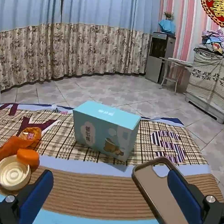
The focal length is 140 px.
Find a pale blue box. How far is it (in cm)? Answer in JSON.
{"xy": [106, 129], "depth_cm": 21.8}
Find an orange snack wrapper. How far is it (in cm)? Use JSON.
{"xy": [18, 144], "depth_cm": 19.5}
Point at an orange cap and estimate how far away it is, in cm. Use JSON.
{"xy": [27, 157], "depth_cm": 18.8}
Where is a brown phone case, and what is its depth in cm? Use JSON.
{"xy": [156, 197], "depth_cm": 17.6}
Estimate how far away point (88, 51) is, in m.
2.106
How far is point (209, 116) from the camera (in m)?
1.614
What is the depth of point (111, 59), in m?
2.384
